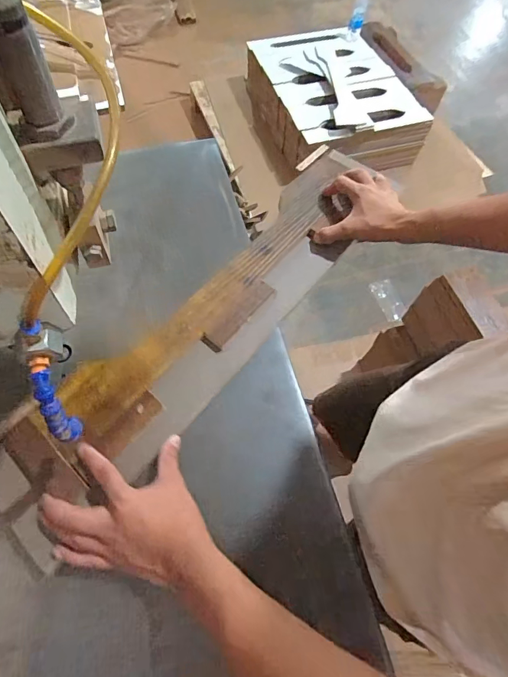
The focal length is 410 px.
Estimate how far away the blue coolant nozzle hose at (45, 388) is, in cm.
31.6
